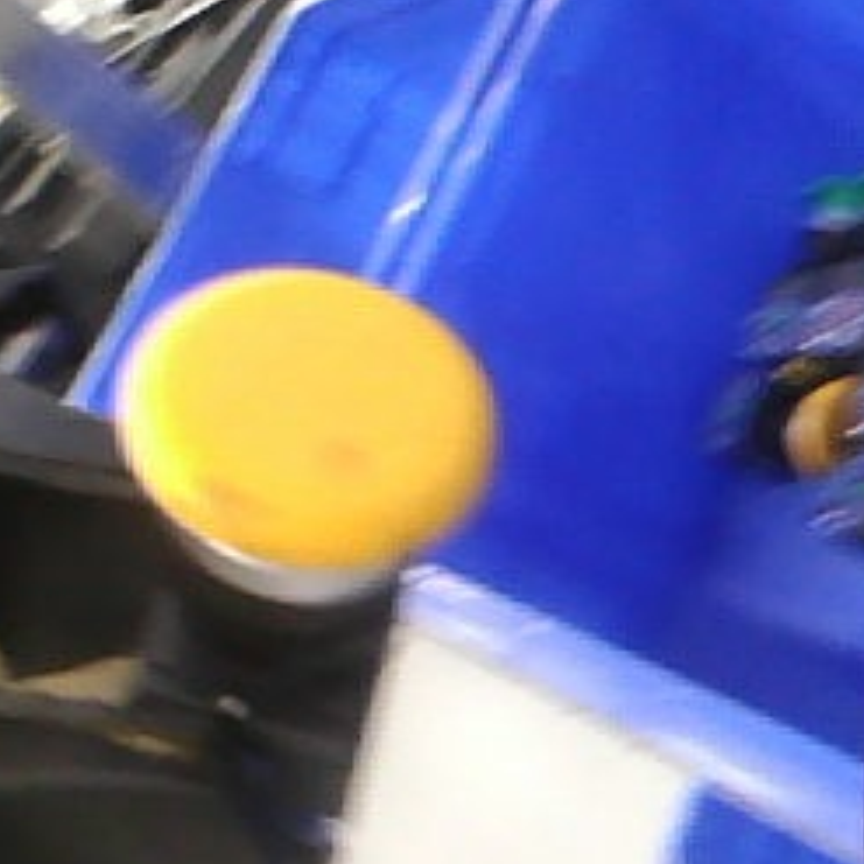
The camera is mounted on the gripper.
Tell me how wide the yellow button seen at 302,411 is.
About 3.9 cm

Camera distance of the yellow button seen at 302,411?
About 17.6 cm

